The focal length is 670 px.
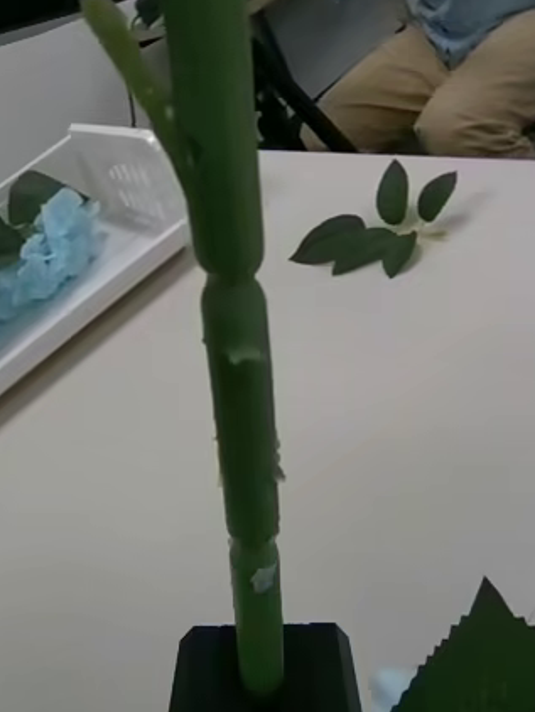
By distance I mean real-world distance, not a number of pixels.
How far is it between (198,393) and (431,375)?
0.178 metres

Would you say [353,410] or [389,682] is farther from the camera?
[353,410]

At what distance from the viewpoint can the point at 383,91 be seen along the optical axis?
1.333 meters

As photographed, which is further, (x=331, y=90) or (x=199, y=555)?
(x=331, y=90)

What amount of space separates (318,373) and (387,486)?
114 millimetres

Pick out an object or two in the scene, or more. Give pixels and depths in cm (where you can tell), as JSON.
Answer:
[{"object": "thick green stem", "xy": [218, 279]}, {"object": "blue flower", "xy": [24, 260], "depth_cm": 67.9}]

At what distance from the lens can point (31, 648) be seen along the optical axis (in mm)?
394

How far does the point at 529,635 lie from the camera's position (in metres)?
0.181

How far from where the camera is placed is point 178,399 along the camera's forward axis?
50.7 centimetres

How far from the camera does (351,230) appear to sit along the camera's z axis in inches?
21.86

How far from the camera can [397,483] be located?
14.36 inches

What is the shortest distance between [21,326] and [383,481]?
0.476 metres

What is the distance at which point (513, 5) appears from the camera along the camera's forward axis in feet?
3.942

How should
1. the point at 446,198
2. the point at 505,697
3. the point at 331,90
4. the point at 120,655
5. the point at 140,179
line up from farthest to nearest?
the point at 331,90 → the point at 140,179 → the point at 446,198 → the point at 120,655 → the point at 505,697

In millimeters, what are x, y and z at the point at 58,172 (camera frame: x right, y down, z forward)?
(-261, -229, 809)

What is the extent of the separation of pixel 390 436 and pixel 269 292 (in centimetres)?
21.2

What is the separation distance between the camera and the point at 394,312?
18.46 inches

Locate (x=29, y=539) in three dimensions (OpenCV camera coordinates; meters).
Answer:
(-0.166, 0.127, 0.465)
